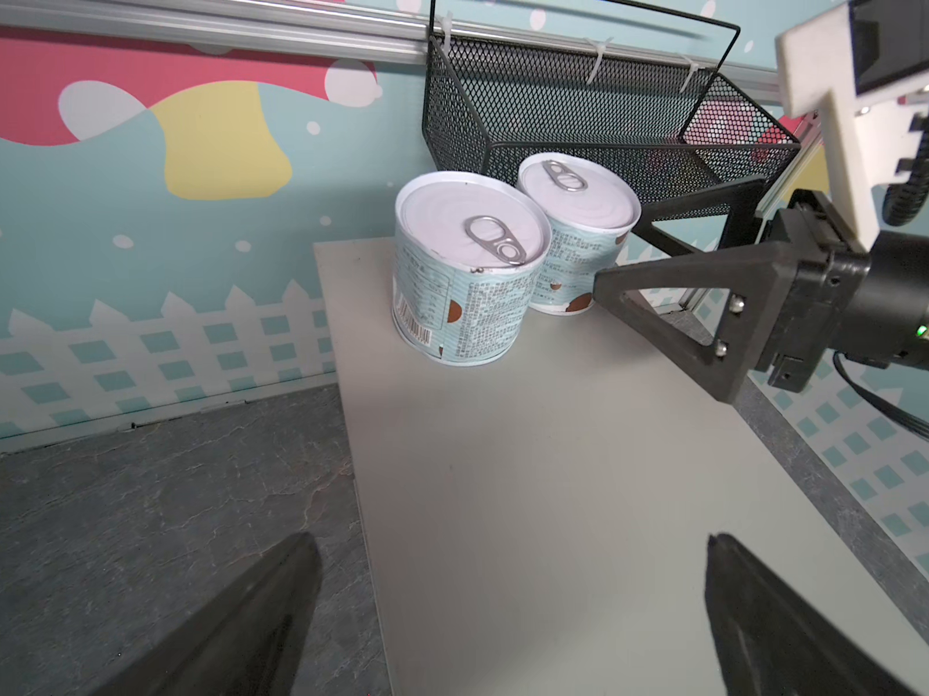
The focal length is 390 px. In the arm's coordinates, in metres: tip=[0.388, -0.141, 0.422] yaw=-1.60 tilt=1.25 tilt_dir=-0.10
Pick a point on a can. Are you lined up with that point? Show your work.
Can: at (471, 228)
Going straight down, the gripper lands at: (468, 619)
Error right in the picture ≈ -0.016 m
Error up in the picture ≈ 0.132 m
Picture right, in the arm's axes = (cos(yaw), sin(yaw)) = (cos(-1.60), sin(-1.60)) = (-0.029, -1.000)
Picture up, in the arm's axes = (-sin(yaw), cos(yaw)) = (1.000, -0.029)
Move = error right · picture right + error up · picture up = -0.016 · (-0.029, -1.000) + 0.132 · (1.000, -0.029) = (0.132, 0.012) m
Target = tip + move = (0.388, -0.141) + (0.132, 0.012) = (0.520, -0.129) m
Length of the move = √(0.132² + 0.012²) = 0.133 m
Lined up (within 0.02 m)? 0.133 ≥ 0.02, so no
